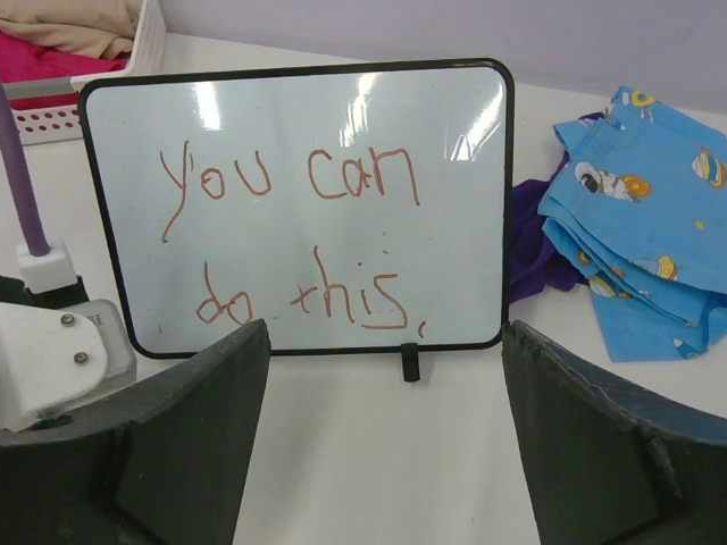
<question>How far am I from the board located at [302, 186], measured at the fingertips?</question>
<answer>The board lies roughly 8.7 inches from the fingertips.</answer>
